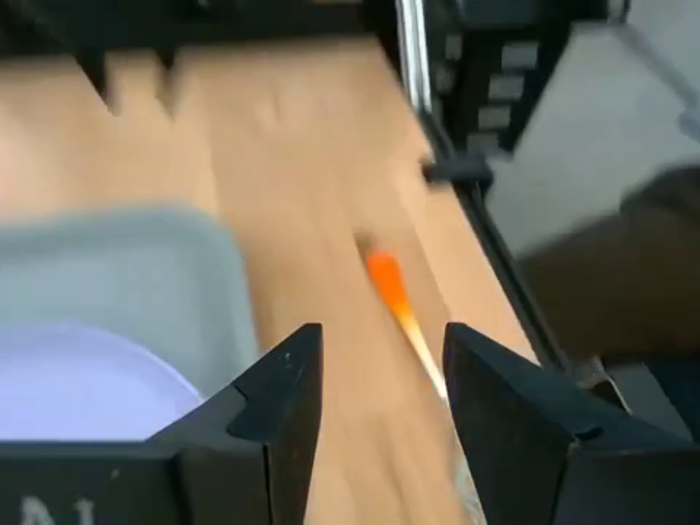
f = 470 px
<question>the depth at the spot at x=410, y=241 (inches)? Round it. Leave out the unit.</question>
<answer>13</answer>
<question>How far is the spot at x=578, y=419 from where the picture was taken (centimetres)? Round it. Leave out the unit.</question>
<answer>6</answer>
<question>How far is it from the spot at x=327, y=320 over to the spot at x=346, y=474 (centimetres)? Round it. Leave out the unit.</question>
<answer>9</answer>
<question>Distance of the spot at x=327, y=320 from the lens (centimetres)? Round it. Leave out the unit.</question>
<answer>29</answer>
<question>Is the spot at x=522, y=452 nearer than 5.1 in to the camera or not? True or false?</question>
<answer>true</answer>
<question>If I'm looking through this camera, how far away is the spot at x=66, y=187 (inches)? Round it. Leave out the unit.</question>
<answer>13</answer>
